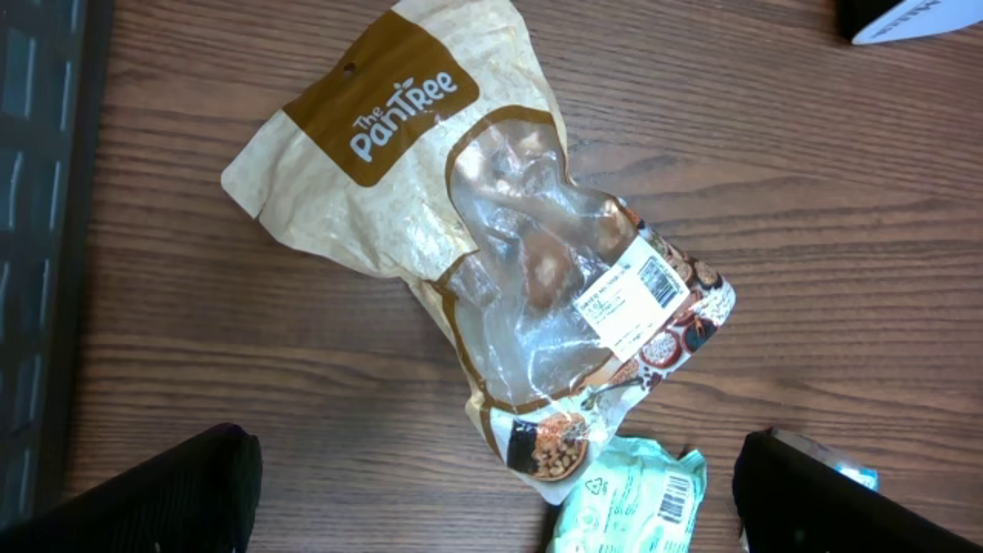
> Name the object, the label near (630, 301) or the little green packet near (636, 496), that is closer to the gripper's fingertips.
The label.
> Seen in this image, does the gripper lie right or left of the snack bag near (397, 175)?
Right.
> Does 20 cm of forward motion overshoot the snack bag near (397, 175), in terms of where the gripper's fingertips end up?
Yep.
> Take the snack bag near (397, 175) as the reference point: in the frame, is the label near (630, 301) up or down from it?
Down.
